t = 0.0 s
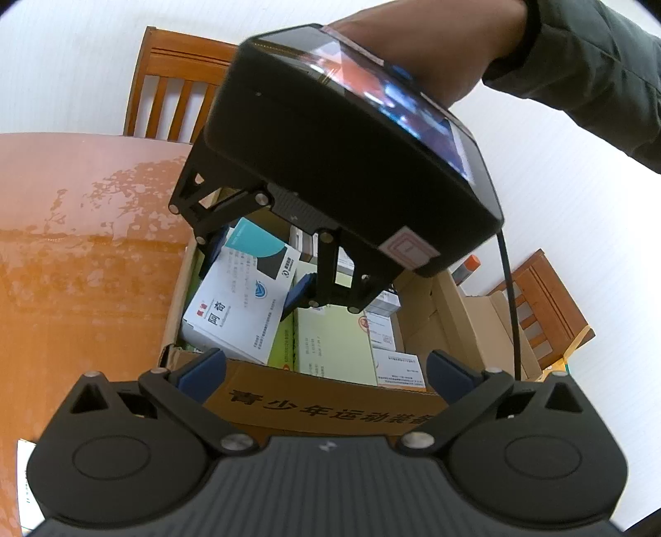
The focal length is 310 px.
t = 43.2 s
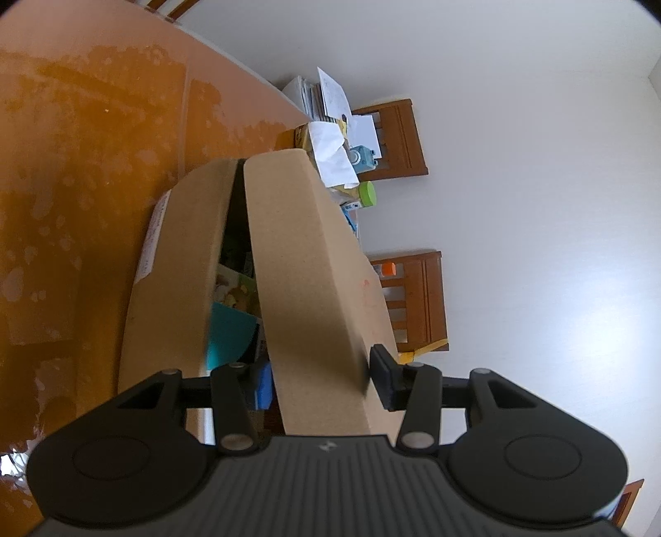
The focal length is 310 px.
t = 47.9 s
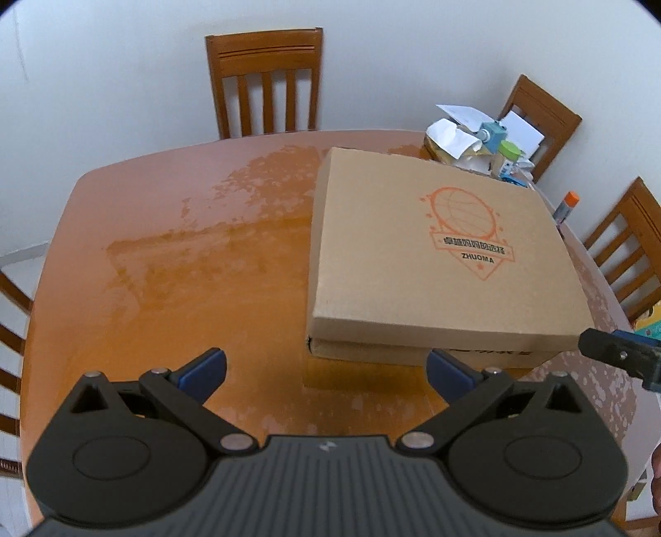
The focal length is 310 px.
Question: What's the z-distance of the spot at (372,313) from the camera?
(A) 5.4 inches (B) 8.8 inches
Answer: B

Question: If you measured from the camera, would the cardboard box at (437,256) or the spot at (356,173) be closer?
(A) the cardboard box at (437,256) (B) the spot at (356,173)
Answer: A

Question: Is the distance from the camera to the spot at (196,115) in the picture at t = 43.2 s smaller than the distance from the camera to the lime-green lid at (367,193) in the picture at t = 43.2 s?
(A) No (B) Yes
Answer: B

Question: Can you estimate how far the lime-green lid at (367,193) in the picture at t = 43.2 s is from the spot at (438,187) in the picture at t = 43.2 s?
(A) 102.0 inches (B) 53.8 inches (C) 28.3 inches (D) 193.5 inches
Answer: C

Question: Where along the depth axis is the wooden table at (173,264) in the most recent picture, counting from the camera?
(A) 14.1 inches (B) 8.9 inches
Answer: A

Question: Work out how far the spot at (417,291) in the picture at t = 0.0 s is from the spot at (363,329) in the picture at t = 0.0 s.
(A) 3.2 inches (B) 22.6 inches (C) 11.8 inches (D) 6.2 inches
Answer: D

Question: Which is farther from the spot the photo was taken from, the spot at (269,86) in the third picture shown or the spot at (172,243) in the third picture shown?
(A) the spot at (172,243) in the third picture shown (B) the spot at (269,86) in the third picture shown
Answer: B

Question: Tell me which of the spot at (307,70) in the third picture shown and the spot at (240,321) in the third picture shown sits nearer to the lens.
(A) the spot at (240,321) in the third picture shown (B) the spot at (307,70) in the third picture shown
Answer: A

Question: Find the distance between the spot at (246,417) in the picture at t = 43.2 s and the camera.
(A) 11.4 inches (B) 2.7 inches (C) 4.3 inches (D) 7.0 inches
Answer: B

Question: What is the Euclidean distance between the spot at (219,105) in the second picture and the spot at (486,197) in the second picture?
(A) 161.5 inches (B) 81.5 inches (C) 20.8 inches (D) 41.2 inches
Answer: D

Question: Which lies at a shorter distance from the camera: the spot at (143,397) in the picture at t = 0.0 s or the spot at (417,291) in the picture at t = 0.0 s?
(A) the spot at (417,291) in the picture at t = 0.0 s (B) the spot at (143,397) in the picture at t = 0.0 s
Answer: B

